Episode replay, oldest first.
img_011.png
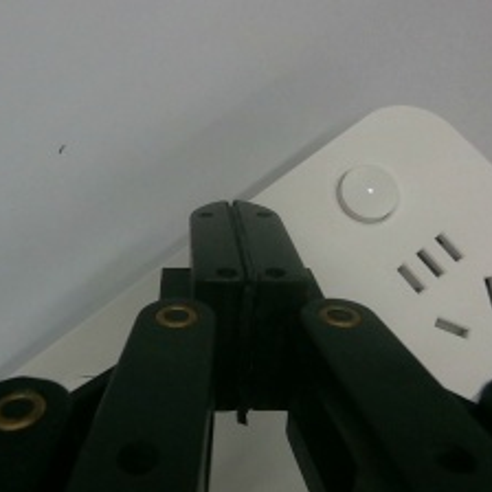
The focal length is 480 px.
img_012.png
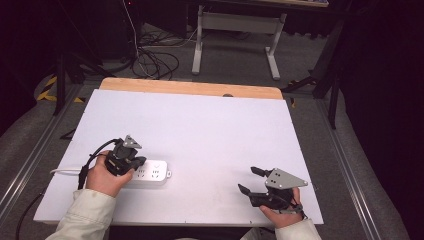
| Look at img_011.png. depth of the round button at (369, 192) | 12 cm |
